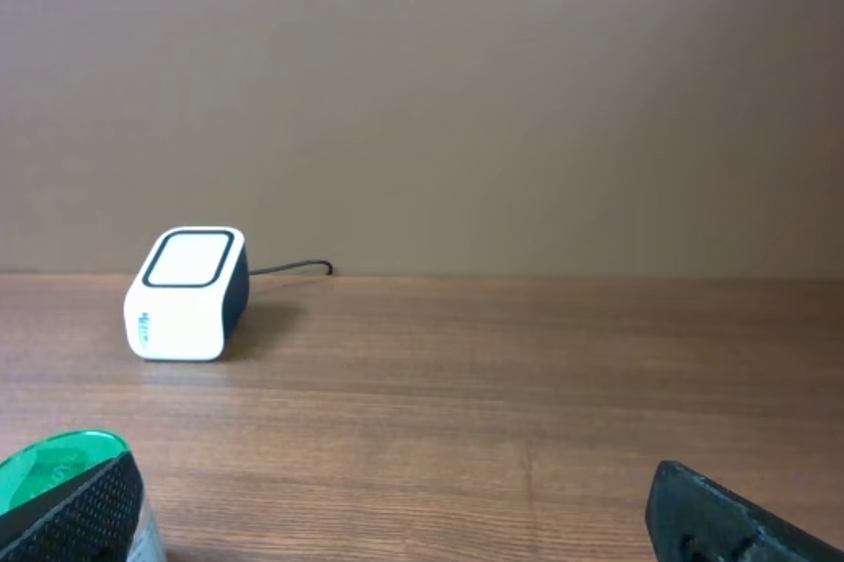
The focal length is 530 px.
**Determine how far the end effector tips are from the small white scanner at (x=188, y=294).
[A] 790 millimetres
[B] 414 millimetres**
B

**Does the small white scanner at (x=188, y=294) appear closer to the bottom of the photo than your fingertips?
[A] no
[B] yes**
A

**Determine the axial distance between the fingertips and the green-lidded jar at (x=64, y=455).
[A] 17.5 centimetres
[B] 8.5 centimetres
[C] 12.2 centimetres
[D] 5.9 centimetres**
C

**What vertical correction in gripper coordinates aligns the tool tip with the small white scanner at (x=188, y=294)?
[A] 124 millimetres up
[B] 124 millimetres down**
B

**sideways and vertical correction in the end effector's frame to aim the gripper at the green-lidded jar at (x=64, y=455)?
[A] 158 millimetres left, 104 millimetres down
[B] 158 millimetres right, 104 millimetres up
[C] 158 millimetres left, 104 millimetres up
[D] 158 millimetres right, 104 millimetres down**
A

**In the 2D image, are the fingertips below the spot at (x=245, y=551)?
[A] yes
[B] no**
B

